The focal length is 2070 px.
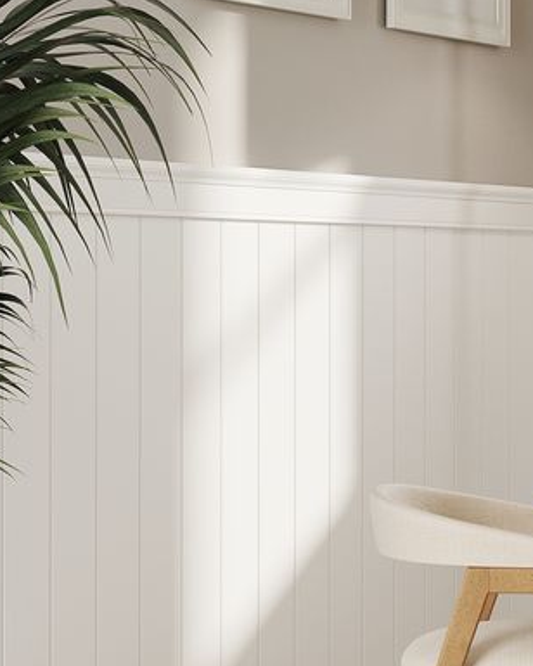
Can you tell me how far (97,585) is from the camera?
3.60 m

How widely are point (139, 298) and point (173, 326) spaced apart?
111 millimetres

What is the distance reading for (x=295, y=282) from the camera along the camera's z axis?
404cm

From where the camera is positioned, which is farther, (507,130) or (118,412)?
(507,130)

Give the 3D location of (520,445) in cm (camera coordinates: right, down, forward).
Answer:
(58, 26, 474)

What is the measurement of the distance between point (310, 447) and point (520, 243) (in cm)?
91

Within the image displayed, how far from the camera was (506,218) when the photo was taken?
15.3 feet

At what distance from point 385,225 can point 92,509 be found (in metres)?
1.03

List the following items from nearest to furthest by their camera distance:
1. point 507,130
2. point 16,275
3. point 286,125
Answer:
point 16,275 < point 286,125 < point 507,130

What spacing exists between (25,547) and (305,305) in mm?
886

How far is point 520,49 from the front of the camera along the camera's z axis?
480 cm

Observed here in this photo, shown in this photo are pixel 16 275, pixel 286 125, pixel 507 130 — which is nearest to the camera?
pixel 16 275

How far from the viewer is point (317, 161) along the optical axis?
163 inches

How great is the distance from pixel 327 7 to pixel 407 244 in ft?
1.80

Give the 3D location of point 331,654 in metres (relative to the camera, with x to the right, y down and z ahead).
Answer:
(0.13, 0.65, 4.20)

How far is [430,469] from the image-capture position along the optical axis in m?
4.46

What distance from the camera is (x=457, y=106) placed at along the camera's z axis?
180 inches

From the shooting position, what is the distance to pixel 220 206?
3.82 metres

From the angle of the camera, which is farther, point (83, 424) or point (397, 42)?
point (397, 42)

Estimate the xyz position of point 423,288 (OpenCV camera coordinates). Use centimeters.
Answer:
(34, -10, 441)

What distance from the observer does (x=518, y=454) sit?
4.74 metres

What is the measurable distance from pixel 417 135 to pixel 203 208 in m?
0.81

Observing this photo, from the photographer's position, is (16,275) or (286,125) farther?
(286,125)
